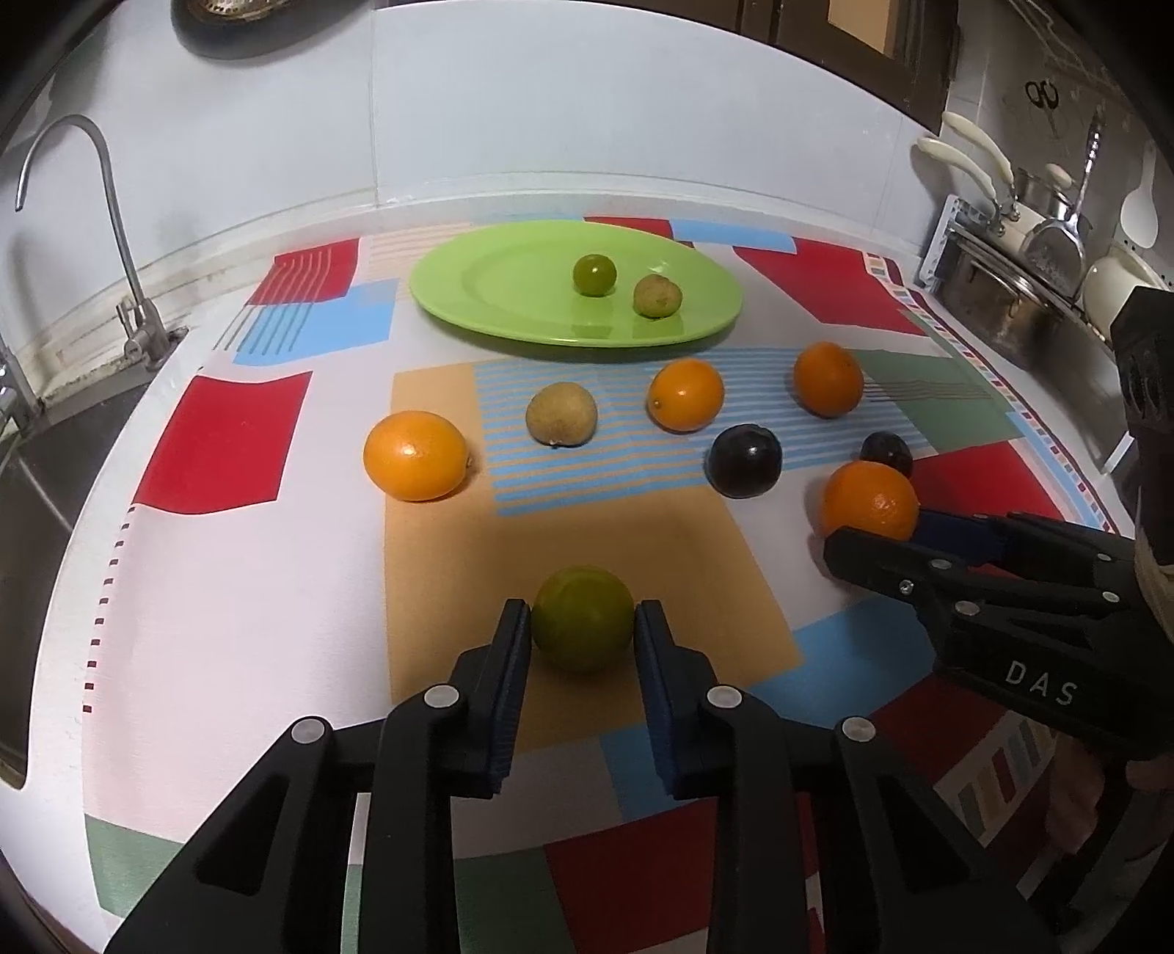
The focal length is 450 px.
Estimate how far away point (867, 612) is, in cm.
14.1
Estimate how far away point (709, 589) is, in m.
0.145
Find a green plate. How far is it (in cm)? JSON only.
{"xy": [499, 279], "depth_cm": 27.7}
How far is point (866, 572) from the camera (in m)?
0.124
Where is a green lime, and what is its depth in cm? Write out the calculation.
Position in the image: (585, 610)
Edges: (582, 566), (582, 672)
Size in pixels = 672 - 566 = 106 px
True size ≈ 2.8 cm
Depth = focal length * true size / size in pixels = 450 * 2.8 / 106 = 11.9 cm
